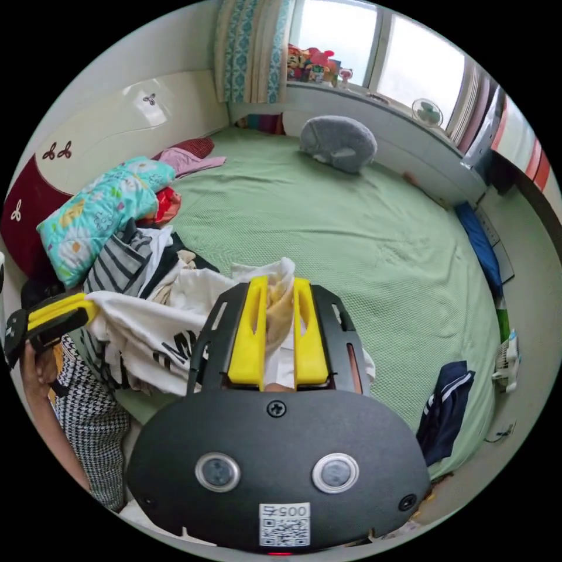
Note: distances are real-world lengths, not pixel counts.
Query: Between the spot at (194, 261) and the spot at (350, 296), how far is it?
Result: Straight line: 0.393 m.
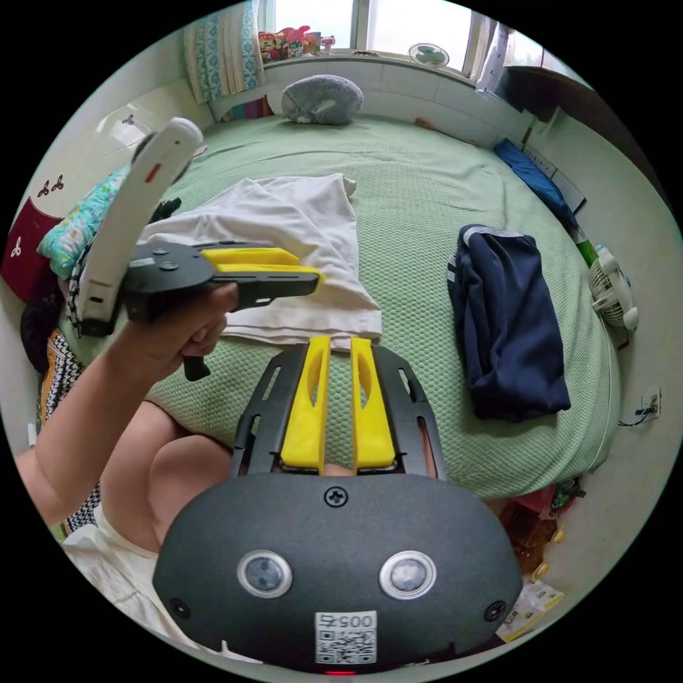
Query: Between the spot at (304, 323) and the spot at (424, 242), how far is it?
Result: Straight line: 0.232 m.
